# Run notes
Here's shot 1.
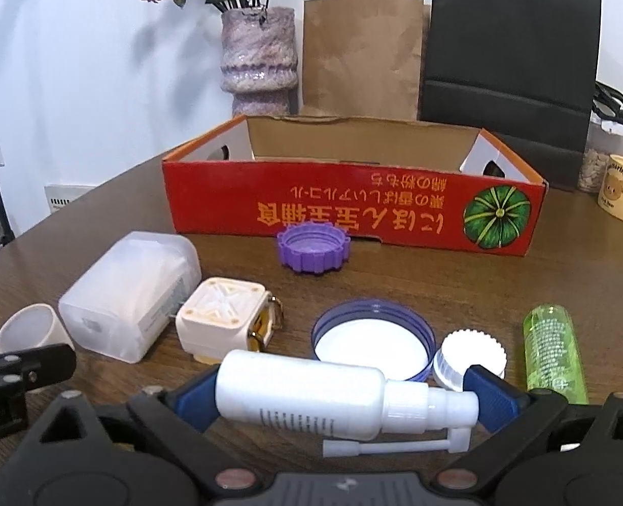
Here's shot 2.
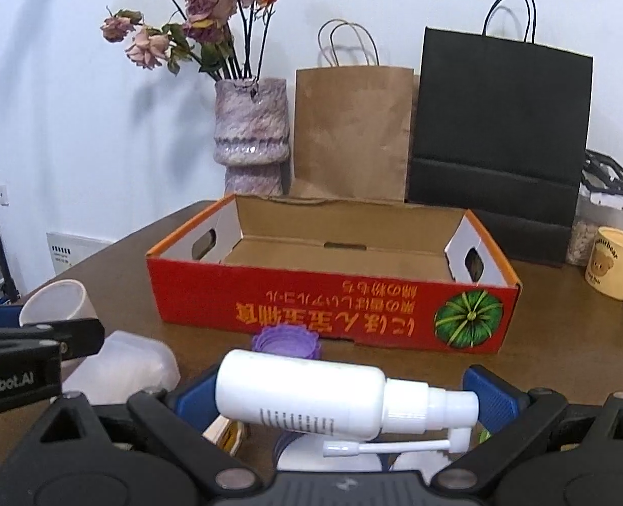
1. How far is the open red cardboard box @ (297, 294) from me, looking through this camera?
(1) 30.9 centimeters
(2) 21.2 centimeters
(1) 30.9 centimeters
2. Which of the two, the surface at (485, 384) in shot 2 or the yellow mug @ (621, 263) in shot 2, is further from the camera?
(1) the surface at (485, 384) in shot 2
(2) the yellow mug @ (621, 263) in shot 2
(2) the yellow mug @ (621, 263) in shot 2
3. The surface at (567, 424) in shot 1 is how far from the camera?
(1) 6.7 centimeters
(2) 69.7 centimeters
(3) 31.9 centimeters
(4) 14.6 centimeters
(1) 6.7 centimeters
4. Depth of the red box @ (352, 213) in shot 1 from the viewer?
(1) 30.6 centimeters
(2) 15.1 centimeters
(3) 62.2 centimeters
(1) 30.6 centimeters
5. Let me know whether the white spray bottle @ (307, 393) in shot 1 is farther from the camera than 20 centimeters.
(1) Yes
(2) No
(2) No
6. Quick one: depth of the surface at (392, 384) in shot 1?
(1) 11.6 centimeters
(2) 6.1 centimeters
(1) 11.6 centimeters
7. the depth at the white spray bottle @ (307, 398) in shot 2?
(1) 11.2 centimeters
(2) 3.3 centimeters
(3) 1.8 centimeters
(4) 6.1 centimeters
(1) 11.2 centimeters
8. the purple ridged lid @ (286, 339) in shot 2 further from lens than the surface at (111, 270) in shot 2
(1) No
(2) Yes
(1) No
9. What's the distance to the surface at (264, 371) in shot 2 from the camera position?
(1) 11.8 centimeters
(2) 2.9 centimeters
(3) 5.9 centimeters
(1) 11.8 centimeters
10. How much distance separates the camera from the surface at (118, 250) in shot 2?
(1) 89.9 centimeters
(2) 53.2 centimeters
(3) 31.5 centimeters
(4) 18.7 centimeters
(2) 53.2 centimeters
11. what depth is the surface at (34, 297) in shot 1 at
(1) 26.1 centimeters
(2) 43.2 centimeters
(1) 26.1 centimeters
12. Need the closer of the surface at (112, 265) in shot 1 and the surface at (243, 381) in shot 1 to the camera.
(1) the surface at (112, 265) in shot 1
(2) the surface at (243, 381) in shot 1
(2) the surface at (243, 381) in shot 1
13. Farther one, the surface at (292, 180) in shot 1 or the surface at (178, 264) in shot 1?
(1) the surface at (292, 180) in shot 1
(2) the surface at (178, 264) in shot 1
(1) the surface at (292, 180) in shot 1
